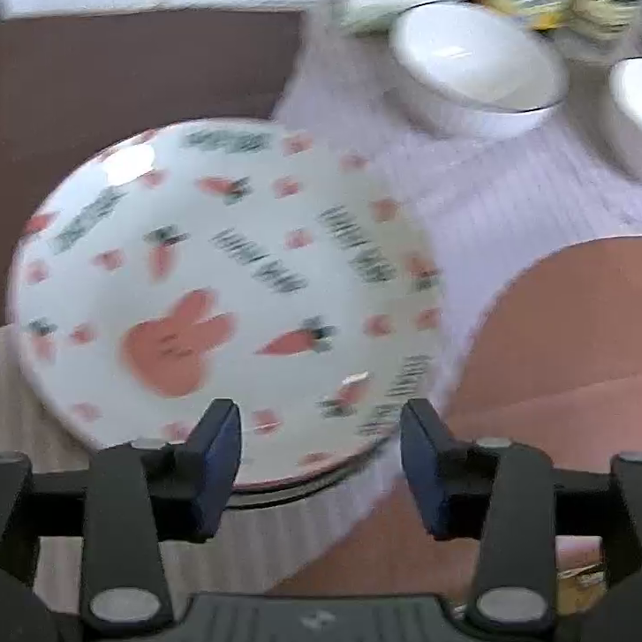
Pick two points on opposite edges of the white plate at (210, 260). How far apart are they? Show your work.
Real span ≈ 19.8 cm
Edge pixels: (23, 240), (435, 354)
Apparent span = √((435 − 23)² + (354 − 240)²) = 427 px
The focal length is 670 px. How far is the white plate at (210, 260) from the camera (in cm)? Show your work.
Depth = focal length × real span ÷ apparent span = 670 × 19.8 ÷ 427 = 31.1 cm
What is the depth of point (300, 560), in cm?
27.3
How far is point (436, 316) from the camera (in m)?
0.304
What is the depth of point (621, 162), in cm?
46.2
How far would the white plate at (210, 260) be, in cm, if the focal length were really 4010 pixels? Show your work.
Depth = focal length × real span ÷ apparent span = 4010 × 19.8 ÷ 427 = 185.9 cm
